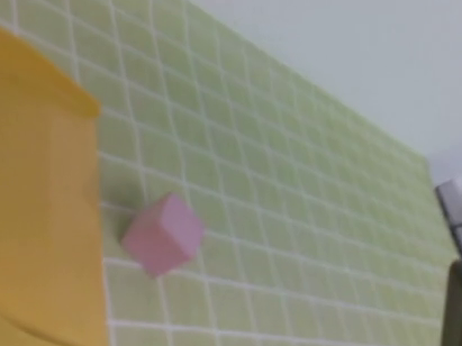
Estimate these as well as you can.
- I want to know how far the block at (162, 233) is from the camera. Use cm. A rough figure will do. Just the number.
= 43
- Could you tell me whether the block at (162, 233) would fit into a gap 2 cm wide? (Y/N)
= N
